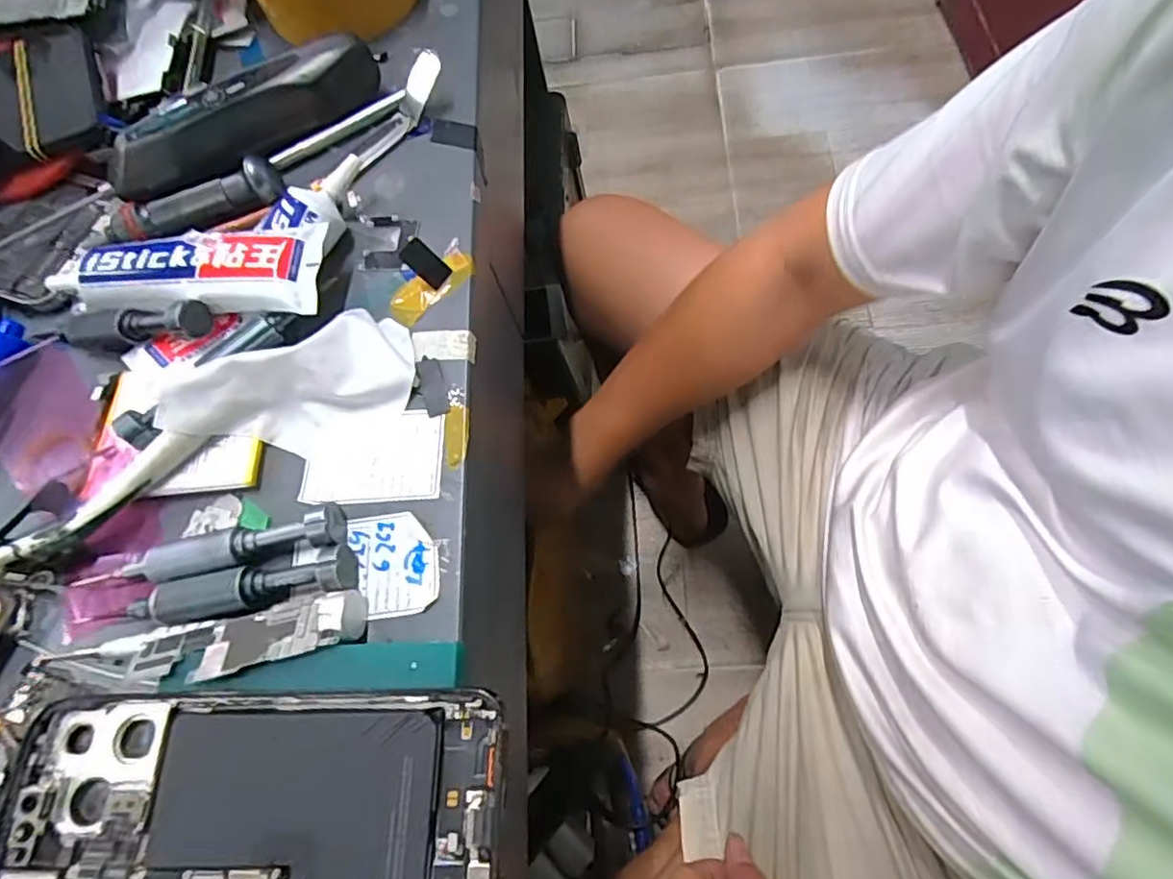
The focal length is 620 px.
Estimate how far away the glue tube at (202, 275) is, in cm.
28.5
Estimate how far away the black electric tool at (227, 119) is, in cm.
31.9
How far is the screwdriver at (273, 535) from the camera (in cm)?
24.2
